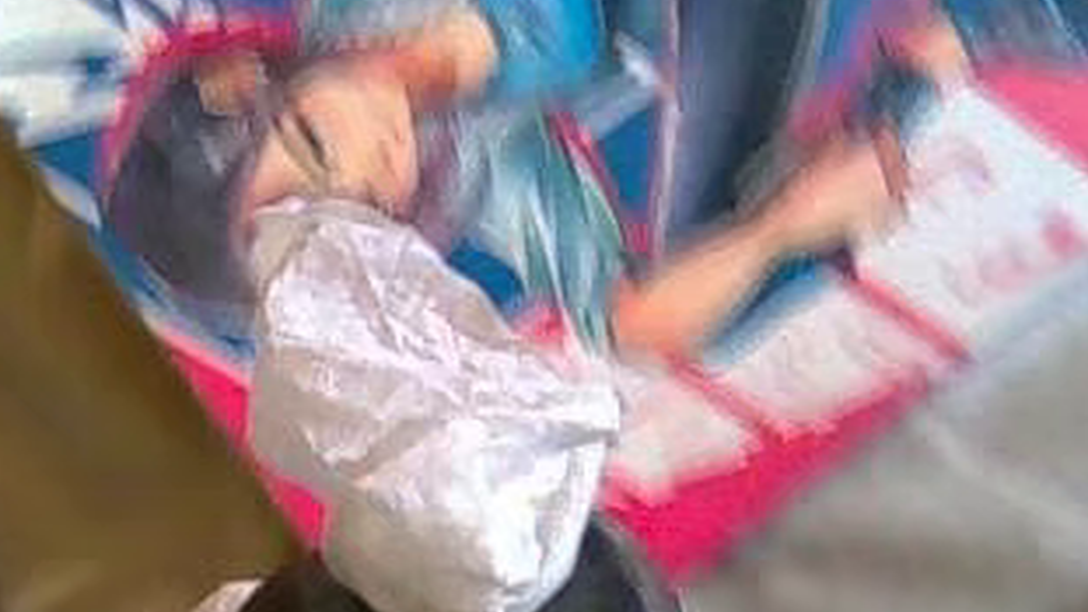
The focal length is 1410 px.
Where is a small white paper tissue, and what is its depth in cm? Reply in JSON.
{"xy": [449, 442], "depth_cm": 7.9}
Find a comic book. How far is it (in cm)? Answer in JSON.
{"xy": [767, 12], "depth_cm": 23.0}
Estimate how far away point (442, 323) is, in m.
0.088
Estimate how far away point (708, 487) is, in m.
0.226
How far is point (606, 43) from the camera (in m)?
0.225
